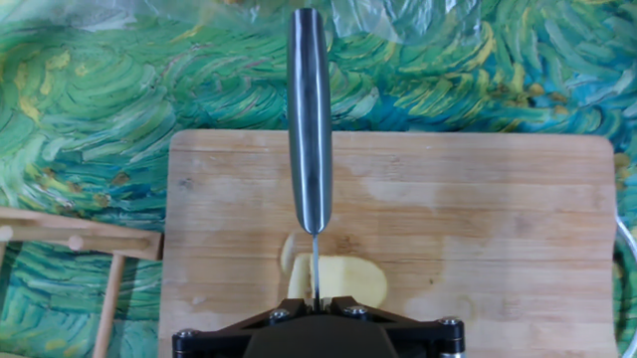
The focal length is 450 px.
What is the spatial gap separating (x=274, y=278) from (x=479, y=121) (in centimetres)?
17.7

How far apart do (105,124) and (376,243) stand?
0.207 meters

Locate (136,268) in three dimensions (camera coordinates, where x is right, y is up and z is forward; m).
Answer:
(-0.143, -0.073, 0.350)

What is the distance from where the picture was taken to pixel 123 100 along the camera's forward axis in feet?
1.214

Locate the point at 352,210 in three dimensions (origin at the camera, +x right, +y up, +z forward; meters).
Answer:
(0.004, -0.032, 0.348)

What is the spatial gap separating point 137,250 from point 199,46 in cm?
15.0

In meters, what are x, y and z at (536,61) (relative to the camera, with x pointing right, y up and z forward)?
(0.135, 0.071, 0.387)

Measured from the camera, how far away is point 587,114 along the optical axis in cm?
37.9

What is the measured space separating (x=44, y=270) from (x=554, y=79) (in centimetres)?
37.8

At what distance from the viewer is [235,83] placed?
372 mm

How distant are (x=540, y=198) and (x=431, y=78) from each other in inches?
4.35

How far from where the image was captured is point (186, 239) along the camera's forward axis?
1.121 feet

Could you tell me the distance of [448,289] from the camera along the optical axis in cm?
34.2

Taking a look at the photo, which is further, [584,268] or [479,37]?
[479,37]

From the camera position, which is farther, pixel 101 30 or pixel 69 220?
pixel 101 30

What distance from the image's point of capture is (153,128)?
365mm

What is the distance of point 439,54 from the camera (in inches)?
15.07

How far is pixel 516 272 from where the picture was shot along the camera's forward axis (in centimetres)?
34.5

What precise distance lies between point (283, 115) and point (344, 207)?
0.259 ft

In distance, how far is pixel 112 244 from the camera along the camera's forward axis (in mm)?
296

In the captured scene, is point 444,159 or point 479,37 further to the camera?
point 479,37
